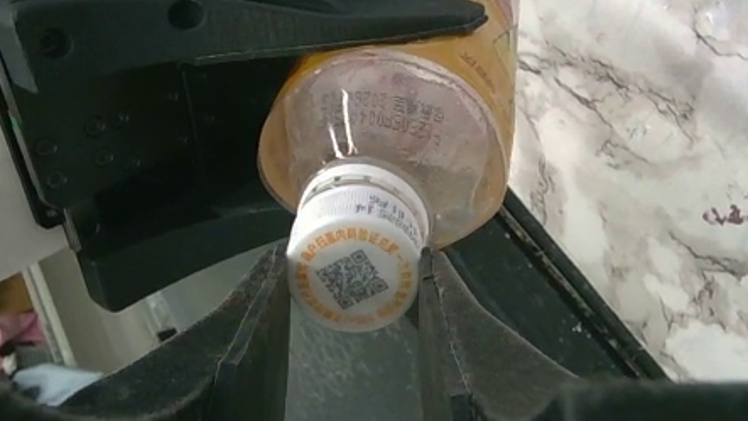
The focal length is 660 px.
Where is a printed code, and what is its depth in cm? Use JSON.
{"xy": [352, 279], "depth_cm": 13.8}
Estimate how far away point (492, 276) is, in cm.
45.7
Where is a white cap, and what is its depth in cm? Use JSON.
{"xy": [358, 237], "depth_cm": 13.4}
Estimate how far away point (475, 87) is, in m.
0.167
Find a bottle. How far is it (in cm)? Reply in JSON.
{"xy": [385, 141], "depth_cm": 16.7}
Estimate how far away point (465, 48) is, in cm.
18.0
